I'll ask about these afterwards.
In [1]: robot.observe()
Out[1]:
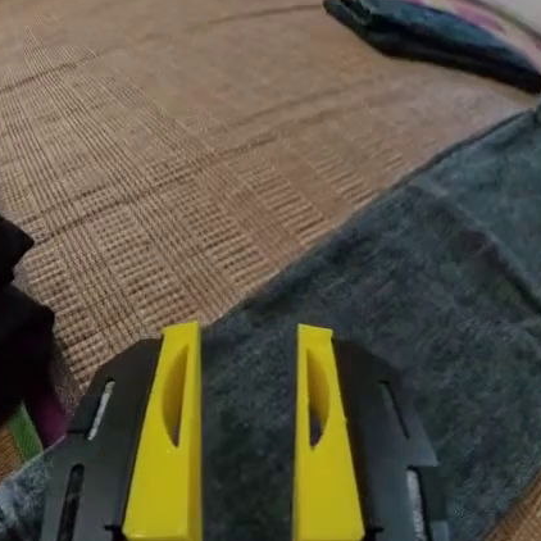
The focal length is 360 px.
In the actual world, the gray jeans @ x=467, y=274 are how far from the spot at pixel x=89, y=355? About 0.306m apart.
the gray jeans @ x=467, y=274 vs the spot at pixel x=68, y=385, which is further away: The gray jeans @ x=467, y=274 are further.
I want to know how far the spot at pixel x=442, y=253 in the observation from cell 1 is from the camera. Looks like 0.298m.
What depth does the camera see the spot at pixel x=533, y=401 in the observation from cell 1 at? I'd say 0.227m.
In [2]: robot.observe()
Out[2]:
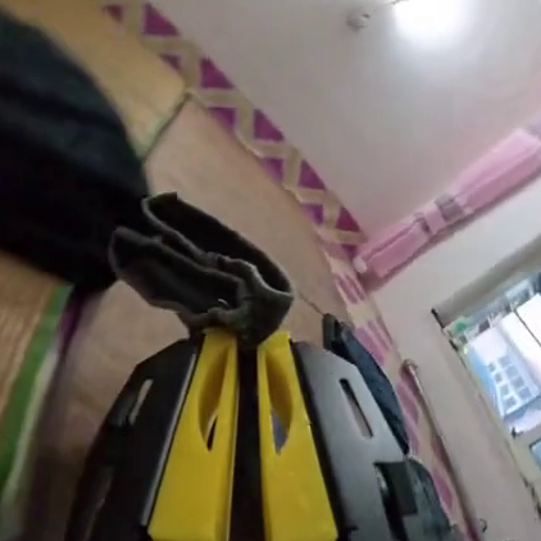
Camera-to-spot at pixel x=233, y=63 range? Its depth is about 1.970m.
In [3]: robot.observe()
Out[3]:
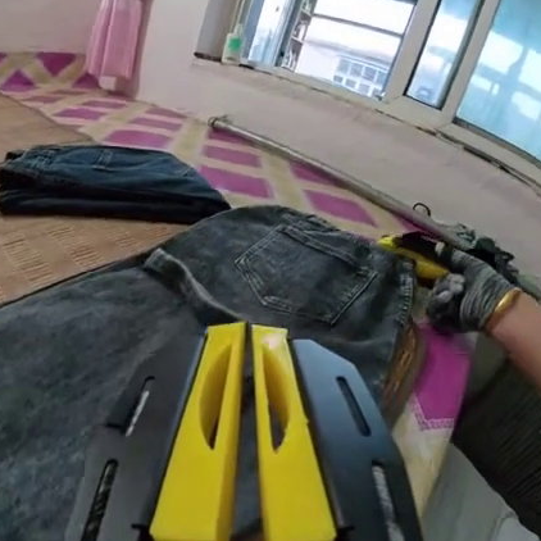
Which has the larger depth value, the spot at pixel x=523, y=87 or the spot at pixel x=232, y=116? It's the spot at pixel x=232, y=116.
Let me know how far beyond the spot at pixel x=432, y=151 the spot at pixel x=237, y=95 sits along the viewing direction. Just about 0.391m.
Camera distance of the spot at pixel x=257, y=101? Looks like 1.548m.
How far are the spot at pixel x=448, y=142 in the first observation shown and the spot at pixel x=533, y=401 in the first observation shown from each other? They're about 0.334m apart.
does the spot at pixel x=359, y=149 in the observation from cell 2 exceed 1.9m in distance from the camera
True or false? True
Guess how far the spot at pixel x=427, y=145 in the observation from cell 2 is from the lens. 2.393m, roughly.
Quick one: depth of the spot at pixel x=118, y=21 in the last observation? 1.698m from the camera.
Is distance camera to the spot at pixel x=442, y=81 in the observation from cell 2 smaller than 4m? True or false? True
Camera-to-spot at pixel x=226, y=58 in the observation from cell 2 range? Roughly 1.941m.
